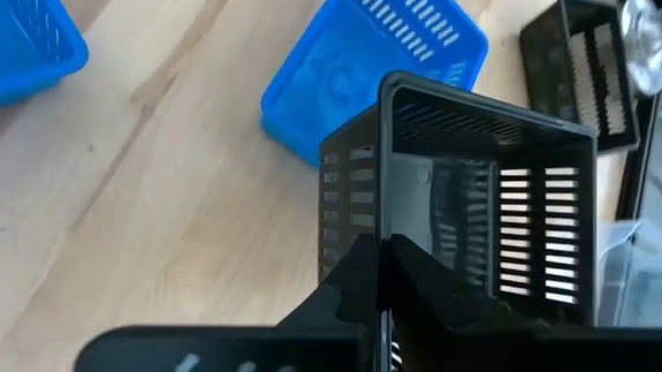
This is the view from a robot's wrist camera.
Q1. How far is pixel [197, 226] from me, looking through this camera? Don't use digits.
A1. Nine inches

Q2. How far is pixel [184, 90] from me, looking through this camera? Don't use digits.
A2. Nine inches

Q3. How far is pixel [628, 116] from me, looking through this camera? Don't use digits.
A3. Fifteen inches

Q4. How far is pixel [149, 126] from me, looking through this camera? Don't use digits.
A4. Eight inches

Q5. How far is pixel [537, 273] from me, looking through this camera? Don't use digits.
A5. Six inches

